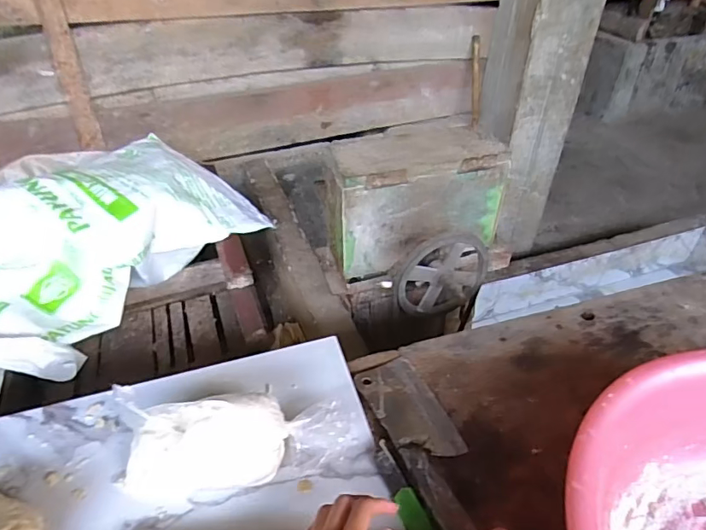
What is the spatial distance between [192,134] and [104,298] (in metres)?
0.73

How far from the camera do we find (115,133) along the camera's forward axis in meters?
1.42

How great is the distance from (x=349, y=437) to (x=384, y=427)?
0.136 ft

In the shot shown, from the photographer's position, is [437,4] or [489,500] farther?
[437,4]

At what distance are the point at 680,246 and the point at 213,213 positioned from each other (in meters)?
1.86

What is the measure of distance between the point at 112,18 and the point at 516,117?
1232 mm

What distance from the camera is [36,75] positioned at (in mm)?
1273

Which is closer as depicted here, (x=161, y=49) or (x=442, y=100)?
(x=161, y=49)

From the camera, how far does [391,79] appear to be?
66.24 inches

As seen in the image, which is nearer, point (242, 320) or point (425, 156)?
point (425, 156)

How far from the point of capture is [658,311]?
68.4 cm

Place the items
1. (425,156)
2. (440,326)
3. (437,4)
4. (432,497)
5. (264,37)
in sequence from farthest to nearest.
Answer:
(437,4)
(264,37)
(440,326)
(425,156)
(432,497)

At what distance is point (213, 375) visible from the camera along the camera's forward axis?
601mm

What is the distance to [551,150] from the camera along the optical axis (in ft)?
5.81

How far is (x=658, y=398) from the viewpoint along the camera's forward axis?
0.45 m

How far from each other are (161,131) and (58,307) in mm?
711

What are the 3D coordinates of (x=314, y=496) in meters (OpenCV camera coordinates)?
(-0.038, 0.231, 0.483)

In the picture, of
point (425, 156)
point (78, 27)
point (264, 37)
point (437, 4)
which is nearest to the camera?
point (425, 156)

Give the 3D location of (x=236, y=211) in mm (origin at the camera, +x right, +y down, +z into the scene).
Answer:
(-267, -123, 1148)

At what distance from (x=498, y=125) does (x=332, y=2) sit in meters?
0.70

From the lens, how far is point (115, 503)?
1.613ft

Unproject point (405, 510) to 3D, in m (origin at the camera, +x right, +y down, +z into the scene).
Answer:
(0.052, 0.239, 0.467)

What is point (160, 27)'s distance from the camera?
133.6 centimetres
